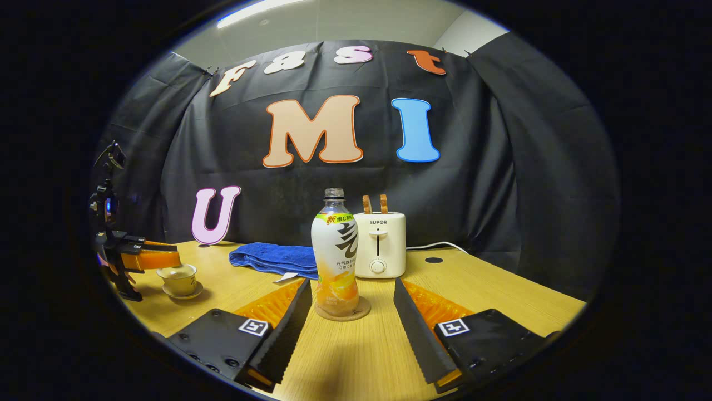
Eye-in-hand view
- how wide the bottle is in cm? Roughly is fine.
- About 5cm.
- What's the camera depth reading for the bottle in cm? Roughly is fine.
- About 22cm.
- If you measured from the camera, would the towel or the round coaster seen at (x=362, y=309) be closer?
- The round coaster.
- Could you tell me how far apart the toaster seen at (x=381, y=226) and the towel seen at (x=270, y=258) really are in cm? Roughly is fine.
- About 34cm.
